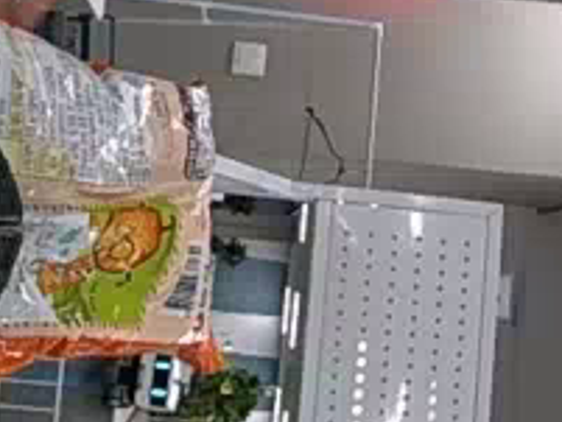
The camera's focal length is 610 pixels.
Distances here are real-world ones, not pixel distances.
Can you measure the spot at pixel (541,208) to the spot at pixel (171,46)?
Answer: They're about 1.97 metres apart.
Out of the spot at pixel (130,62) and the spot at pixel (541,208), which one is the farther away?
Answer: The farther one is the spot at pixel (541,208).
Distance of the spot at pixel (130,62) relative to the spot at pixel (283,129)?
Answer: I'd say 0.65 metres.
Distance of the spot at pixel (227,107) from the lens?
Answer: 2.32 metres, roughly.
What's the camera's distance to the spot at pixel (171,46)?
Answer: Around 2.32 metres.
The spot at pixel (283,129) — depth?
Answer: It's about 2.33 metres away.
